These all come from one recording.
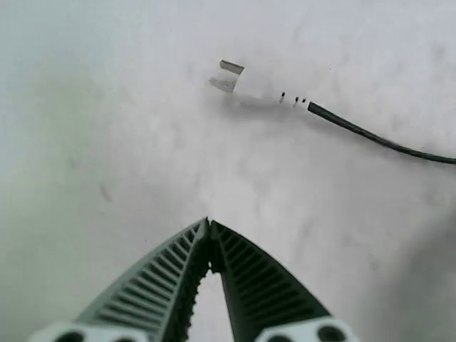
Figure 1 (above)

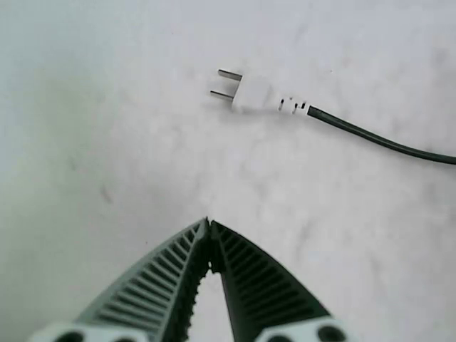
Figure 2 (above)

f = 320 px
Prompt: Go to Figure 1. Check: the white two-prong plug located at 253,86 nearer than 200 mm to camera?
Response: Yes.

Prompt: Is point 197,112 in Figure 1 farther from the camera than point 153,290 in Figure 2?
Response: Yes.

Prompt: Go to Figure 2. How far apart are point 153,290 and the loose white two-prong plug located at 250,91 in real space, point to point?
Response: 100 mm.

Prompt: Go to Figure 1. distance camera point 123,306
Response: 83 mm.

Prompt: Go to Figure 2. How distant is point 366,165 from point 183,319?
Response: 109 mm.

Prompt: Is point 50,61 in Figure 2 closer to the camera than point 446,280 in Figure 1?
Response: No.

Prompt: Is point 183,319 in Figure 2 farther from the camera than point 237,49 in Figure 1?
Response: No.

